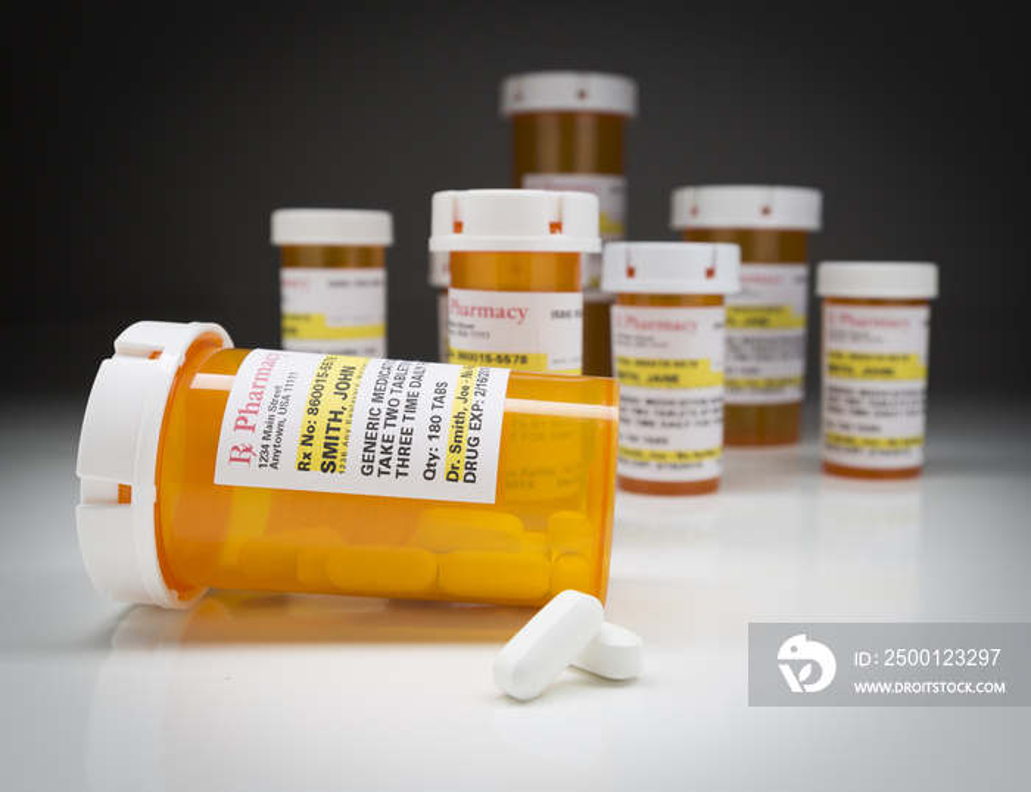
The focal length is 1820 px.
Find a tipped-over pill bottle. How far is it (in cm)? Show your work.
Location: (333, 473)
Edges: (81, 460), (611, 495)
Size in the image = √((611 - 81)² + (495 - 460)²) = 531 px
Real size ≈ 8.4 cm
Depth = focal length · real size / size in the image = 1820 · 8.4 / 531 = 28.8 cm
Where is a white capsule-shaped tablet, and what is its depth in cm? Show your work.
Location: (547, 644)
Edges: (502, 691), (594, 596)
Size in the image = √((594 - 502)² + (691 - 596)²) = 132 px
Real size ≈ 1.9 cm
Depth = focal length · real size / size in the image = 1820 · 1.9 / 132 = 26.2 cm
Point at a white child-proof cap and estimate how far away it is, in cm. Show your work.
Location: (131, 461)
Edges: (114, 596), (149, 323)
Size in the image = √((149 - 114)² + (596 - 323)²) = 275 px
Real size ≈ 4.3 cm
Depth = focal length · real size / size in the image = 1820 · 4.3 / 275 = 28.5 cm
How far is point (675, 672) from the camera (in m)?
0.280
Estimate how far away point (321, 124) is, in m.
0.656
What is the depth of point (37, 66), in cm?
63.9
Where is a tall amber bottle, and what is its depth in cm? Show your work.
Location: (578, 162)
Edges: (560, 71), (610, 374)
Size in the image = √((610 - 560)² + (374 - 71)²) = 307 px
Real size ≈ 8.0 cm
Depth = focal length · real size / size in the image = 1820 · 8.0 / 307 = 47.4 cm
